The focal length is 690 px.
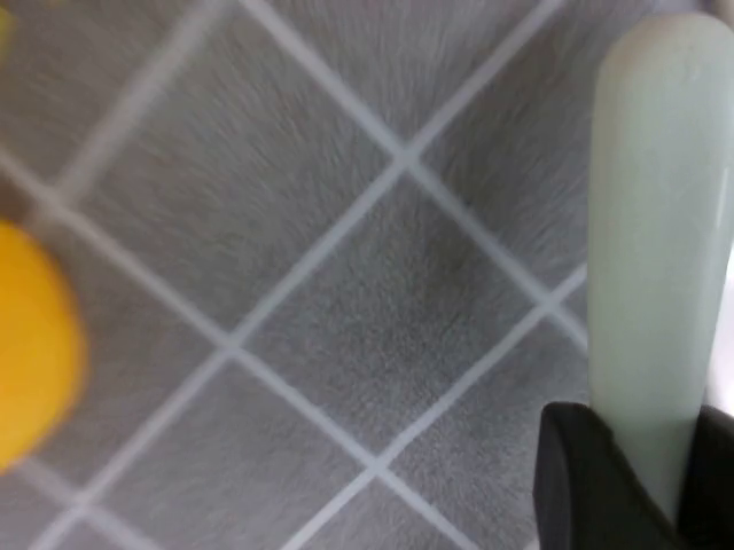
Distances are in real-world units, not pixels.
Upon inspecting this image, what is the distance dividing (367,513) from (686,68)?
0.11 metres

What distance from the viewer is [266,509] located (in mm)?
150

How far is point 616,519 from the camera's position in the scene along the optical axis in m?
0.08

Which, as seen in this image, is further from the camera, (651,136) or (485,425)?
(485,425)

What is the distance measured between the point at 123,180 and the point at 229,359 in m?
0.04

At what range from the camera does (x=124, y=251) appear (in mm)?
131

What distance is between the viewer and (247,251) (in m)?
0.13

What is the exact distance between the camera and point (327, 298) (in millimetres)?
134

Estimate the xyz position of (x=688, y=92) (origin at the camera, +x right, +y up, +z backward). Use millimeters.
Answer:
(38, 22, -81)

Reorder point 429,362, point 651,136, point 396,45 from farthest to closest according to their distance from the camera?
point 429,362 > point 396,45 > point 651,136

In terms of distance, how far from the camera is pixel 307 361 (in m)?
0.14

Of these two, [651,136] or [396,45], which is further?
[396,45]

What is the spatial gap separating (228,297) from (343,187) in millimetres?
31

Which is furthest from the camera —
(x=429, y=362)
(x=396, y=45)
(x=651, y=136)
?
(x=429, y=362)

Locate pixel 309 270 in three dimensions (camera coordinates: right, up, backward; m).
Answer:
(-0.010, 0.003, -0.133)

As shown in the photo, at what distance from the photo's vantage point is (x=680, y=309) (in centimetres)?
9.1

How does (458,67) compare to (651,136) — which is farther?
(458,67)

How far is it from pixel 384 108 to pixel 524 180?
0.03 meters

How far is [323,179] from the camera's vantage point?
12.7 centimetres

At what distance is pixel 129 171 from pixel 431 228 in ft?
0.18

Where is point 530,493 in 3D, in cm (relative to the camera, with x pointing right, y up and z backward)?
(3.5, -4.4, -14.6)

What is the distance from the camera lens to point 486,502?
149 mm
